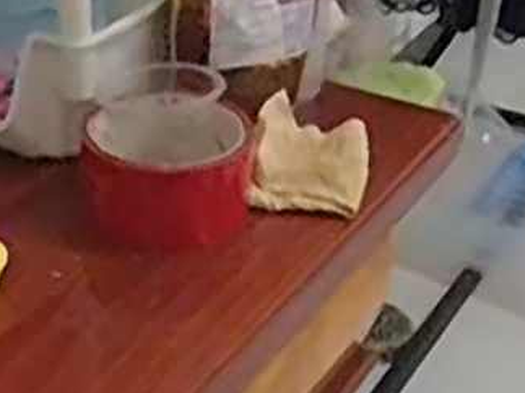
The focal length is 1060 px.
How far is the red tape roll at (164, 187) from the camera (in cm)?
54.4
